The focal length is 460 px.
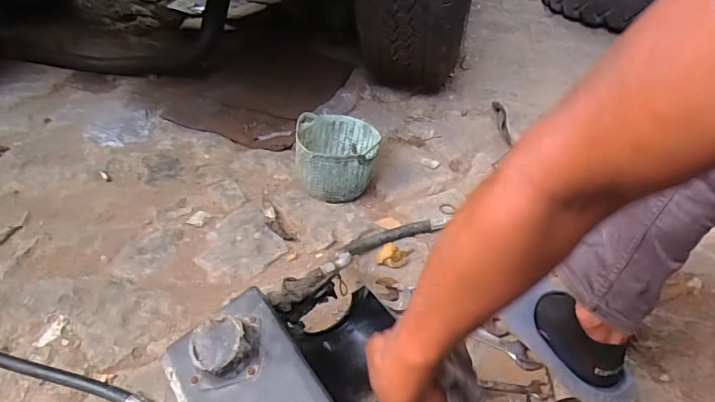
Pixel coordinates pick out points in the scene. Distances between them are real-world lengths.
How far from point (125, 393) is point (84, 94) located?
88.4 centimetres

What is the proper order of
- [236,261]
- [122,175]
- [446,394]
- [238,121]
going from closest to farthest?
[446,394]
[236,261]
[122,175]
[238,121]

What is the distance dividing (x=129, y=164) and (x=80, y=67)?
0.47 meters

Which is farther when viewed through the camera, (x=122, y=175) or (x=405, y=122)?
(x=405, y=122)

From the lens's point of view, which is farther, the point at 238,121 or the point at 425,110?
the point at 425,110

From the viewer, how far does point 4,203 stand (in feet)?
2.92

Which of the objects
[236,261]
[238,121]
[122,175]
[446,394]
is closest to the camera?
[446,394]

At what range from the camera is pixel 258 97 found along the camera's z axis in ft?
4.17

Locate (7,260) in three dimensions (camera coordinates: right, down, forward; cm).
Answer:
(-59.8, 10.1, 79.5)

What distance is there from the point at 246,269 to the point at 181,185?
28.3 centimetres

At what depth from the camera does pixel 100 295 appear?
0.75 metres

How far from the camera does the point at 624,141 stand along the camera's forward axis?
0.25 meters

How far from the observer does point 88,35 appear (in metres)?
1.42

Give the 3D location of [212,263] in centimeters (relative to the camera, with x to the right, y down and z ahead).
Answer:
(-25.7, 11.0, 82.4)

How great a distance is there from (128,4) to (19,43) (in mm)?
459

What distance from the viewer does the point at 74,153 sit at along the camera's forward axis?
1024mm

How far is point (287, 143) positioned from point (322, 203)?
9.41 inches

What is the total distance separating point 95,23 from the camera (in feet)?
5.00

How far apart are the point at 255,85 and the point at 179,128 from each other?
28.7cm

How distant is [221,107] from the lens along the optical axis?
121.8 cm

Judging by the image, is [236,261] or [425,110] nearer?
[236,261]

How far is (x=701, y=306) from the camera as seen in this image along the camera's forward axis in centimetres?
84.8

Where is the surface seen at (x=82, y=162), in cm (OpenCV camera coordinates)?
(-59.1, -8.3, 99.9)
